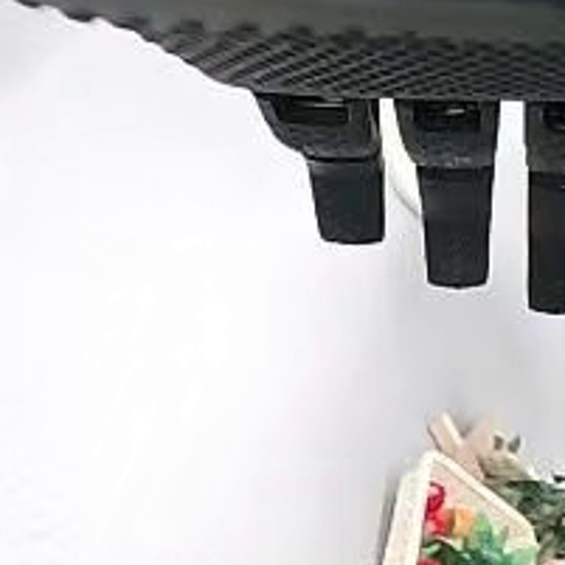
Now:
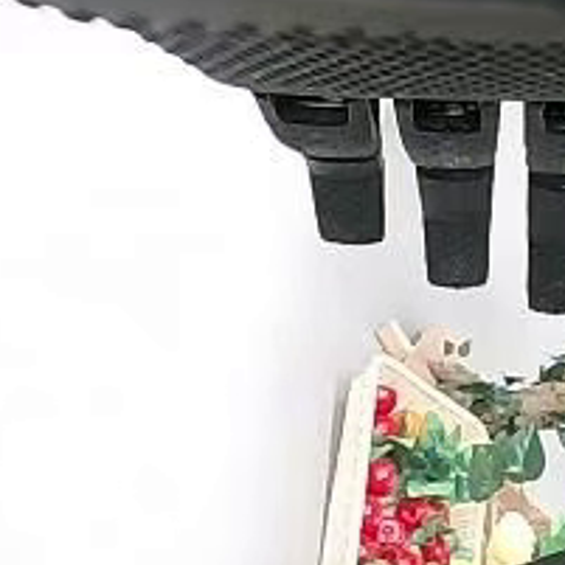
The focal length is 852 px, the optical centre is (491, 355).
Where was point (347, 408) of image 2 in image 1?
[396, 506]
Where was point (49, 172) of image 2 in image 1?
[130, 273]
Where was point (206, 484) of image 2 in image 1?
out of view
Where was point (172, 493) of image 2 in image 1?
out of view
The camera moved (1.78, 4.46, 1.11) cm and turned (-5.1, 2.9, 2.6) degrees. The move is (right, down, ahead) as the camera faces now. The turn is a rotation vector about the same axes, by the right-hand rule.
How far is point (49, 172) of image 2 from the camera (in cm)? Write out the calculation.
In image 1: (130, 273)
Lens distortion: small
Corrected for the turn = (130, 273) rotated by (5.1, -2.9, -2.6) degrees = (68, 211)
Parallax in y = 211 - 172 = 39 px
Pixels from centre = 211 - 355 = -144 px
Depth = (focal length × move down - pixels from centre × move ahead) / parallax = (852 × 4.46 - (-144) × 1.11) / 39 = (3799.92 - (-159.84)) / 39 = 3959.76 / 39 = 101.5 cm
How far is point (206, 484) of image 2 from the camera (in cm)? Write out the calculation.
In image 1: out of view, so can't triangulate
Depth ≈ 106.1 cm
